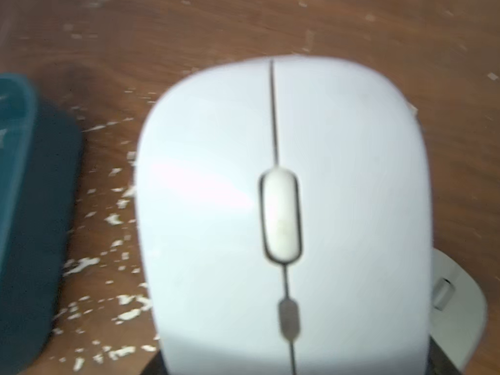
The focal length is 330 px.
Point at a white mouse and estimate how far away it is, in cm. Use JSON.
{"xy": [285, 181], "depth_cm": 6.1}
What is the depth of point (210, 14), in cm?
33.5
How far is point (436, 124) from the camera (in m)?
0.253
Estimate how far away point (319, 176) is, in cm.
6.1
